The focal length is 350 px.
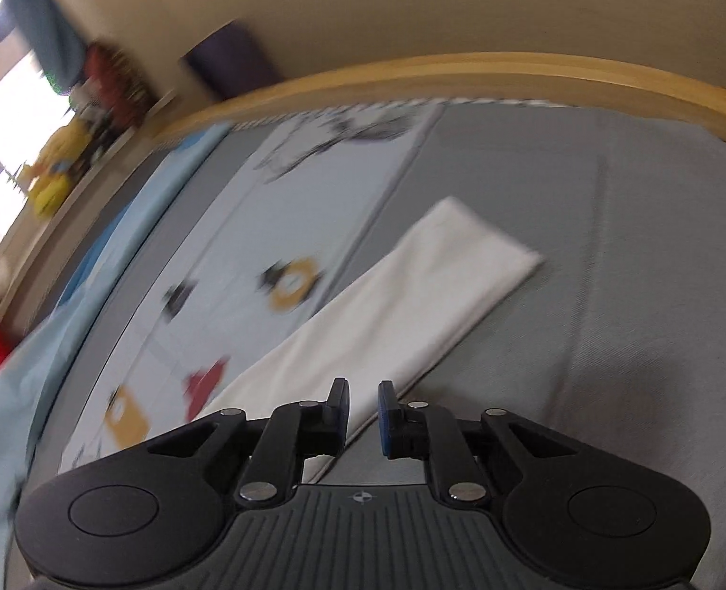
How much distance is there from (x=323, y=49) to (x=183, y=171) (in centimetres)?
54.7

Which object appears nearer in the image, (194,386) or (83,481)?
(83,481)

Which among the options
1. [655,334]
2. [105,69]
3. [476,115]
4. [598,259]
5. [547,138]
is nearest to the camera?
[655,334]

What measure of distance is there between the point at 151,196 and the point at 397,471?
0.74m

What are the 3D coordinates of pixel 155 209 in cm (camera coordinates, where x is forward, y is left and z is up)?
(60.8, 41.2, 17.3)

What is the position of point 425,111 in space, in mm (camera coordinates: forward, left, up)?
(406, -79, 234)

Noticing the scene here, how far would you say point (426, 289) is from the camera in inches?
10.29

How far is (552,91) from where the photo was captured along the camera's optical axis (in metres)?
0.31

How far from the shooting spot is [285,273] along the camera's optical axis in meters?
0.34

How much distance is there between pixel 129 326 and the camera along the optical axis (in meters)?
0.44

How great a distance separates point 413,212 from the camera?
0.31m

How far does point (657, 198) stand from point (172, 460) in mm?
339

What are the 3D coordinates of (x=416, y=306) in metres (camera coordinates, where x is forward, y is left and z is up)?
(0.257, -0.039, -0.008)

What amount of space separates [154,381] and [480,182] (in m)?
0.40

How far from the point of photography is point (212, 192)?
54.7 cm

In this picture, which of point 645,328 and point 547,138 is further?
point 547,138

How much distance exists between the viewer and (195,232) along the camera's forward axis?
0.49 meters

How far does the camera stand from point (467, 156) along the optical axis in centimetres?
32.6

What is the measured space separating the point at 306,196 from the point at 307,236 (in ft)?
0.24

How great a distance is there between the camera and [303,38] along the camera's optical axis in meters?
0.82

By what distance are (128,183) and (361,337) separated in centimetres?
109.1

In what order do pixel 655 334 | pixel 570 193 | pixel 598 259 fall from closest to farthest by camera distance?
1. pixel 655 334
2. pixel 598 259
3. pixel 570 193
